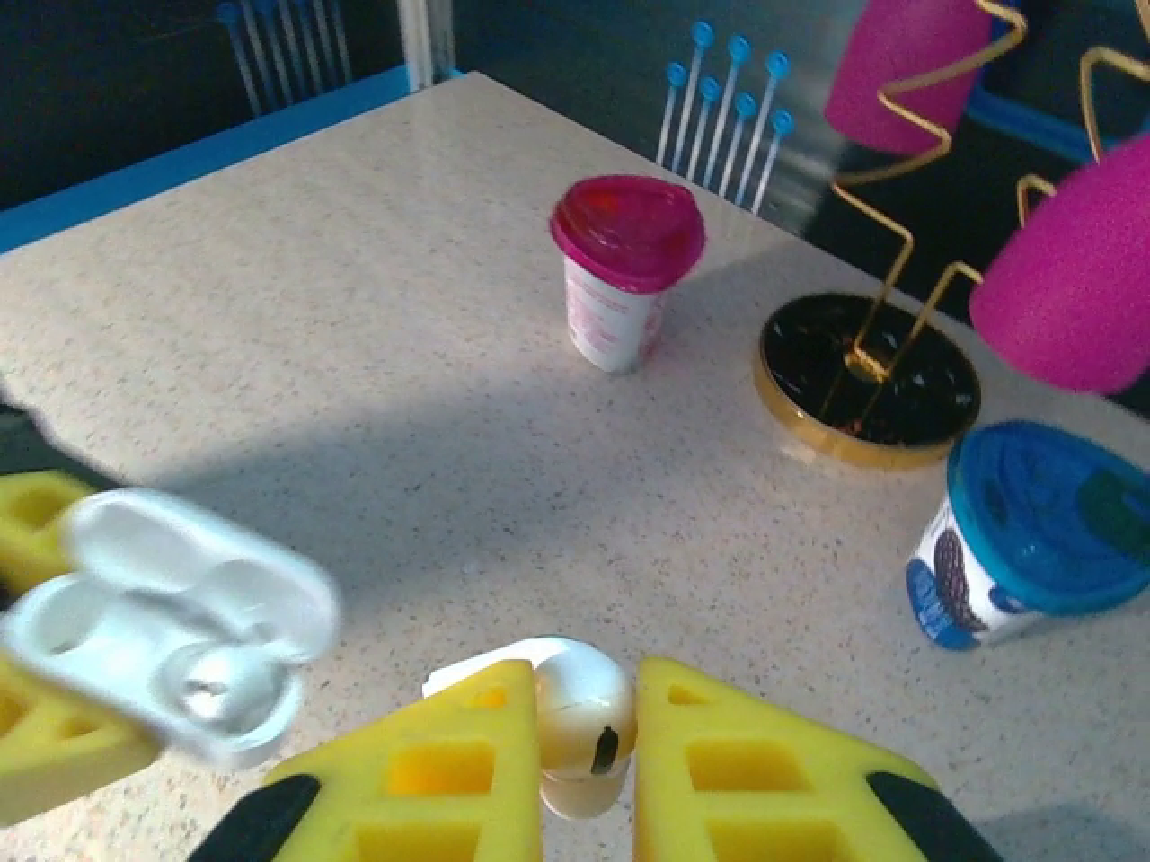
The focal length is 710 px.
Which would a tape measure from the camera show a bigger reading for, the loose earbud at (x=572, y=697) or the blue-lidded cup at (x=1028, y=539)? The blue-lidded cup
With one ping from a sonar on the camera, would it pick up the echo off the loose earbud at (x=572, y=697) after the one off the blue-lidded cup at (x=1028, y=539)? No
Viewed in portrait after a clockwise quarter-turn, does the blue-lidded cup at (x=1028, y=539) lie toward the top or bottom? Bottom
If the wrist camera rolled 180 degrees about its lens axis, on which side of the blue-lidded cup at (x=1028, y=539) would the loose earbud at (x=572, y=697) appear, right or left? Right
